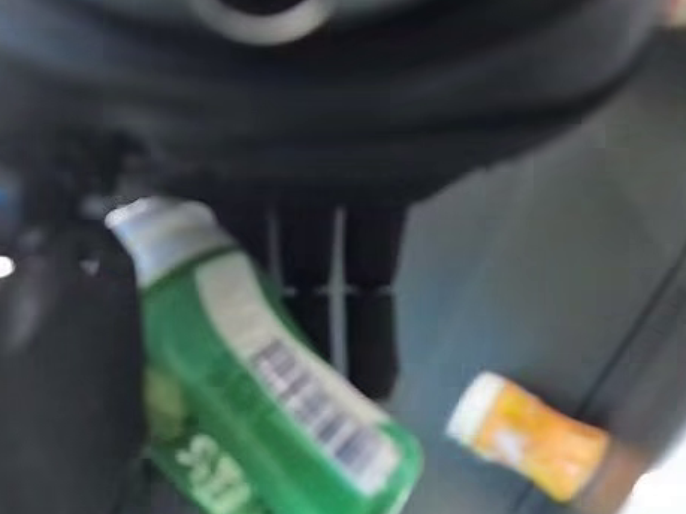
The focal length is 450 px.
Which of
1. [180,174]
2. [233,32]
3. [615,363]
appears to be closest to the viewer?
[233,32]

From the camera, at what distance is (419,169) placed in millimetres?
78

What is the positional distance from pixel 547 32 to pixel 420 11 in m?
0.019

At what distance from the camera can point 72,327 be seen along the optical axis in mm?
57

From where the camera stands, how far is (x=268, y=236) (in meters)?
0.098

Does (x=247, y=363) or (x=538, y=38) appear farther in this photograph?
(x=247, y=363)

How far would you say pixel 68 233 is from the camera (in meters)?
0.057

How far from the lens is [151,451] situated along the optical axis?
8.0 cm

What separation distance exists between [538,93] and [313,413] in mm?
64

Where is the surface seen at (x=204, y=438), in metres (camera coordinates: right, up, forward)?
(-0.027, -0.036, 0.083)

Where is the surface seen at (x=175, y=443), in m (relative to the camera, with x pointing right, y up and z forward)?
(-0.033, -0.036, 0.082)

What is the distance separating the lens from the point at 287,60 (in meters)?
0.055

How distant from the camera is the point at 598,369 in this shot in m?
0.356

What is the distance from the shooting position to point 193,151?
0.062 metres

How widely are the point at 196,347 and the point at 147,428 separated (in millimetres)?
18

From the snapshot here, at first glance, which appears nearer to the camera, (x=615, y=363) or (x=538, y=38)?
(x=538, y=38)

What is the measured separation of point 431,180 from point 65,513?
0.263 ft

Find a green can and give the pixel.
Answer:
(266,428)
